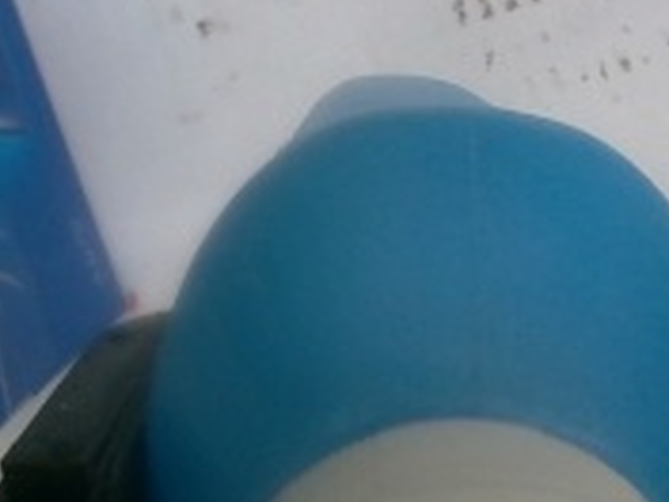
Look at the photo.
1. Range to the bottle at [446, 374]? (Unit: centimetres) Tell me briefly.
The bottle at [446, 374] is at a depth of 7.0 cm.
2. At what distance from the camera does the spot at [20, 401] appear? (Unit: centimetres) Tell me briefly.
The spot at [20, 401] appears at a camera distance of 27.2 cm.
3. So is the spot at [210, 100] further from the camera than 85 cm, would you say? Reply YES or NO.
NO
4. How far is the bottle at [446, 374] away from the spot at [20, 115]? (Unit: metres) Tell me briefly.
The distance separating the bottle at [446, 374] and the spot at [20, 115] is roughly 0.319 m.
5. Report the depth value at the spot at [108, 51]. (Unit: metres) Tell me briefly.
The range from the camera to the spot at [108, 51] is 0.389 m.
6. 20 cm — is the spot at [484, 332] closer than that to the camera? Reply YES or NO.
YES
